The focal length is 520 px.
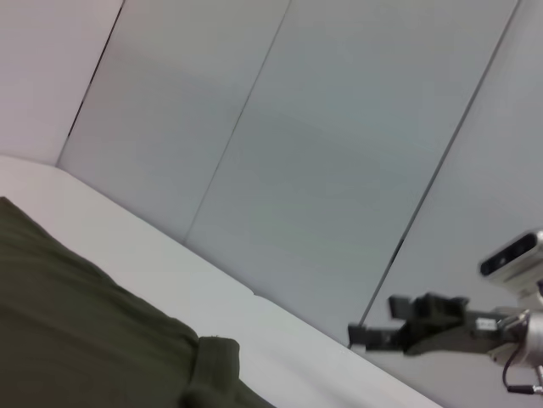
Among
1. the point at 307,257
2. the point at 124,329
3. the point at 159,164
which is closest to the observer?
the point at 124,329

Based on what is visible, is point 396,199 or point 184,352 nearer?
point 184,352

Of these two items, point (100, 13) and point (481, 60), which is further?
point (100, 13)

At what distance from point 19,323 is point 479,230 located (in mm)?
640

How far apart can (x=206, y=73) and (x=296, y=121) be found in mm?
222

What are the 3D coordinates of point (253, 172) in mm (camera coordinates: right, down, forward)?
(-24, -66, 961)

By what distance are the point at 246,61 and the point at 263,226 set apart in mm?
316

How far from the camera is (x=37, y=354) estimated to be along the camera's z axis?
438 millimetres

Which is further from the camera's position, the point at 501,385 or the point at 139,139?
the point at 139,139

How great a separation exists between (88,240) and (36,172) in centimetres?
34.0

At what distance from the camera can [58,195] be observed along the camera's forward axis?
95.1 cm

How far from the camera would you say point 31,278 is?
0.572 meters

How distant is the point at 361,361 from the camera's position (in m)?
0.824

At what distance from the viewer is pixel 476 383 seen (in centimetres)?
77.7

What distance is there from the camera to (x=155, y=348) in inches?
21.38

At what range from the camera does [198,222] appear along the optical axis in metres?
1.003

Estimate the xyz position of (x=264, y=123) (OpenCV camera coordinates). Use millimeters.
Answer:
(-3, -155, 960)

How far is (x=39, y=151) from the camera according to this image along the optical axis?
3.630ft

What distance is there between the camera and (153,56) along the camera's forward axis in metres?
1.074

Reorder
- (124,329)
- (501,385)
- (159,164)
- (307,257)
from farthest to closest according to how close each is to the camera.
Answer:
1. (159,164)
2. (307,257)
3. (501,385)
4. (124,329)

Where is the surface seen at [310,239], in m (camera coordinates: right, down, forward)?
(0.079, 0.056, 0.903)

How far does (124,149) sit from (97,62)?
0.205 m

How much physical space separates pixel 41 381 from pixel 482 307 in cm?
62.6
